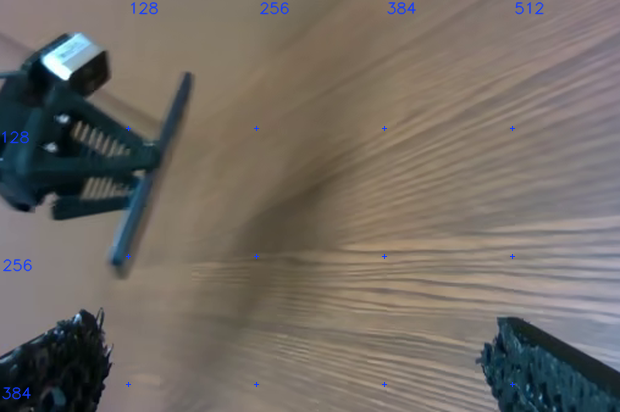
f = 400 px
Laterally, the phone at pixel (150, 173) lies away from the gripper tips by 4.2in to the left.
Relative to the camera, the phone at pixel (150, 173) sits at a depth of 10.7in.
